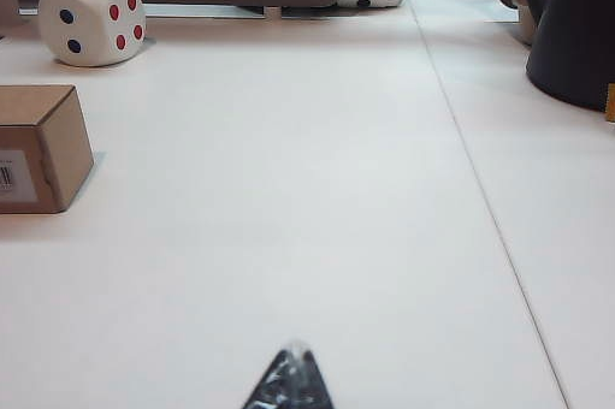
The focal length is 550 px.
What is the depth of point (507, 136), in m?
0.473
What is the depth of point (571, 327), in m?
0.292
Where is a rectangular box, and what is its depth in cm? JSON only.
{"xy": [22, 147], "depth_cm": 34.5}
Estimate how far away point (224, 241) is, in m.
0.347
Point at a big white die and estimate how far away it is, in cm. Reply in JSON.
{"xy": [89, 13], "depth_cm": 55.8}
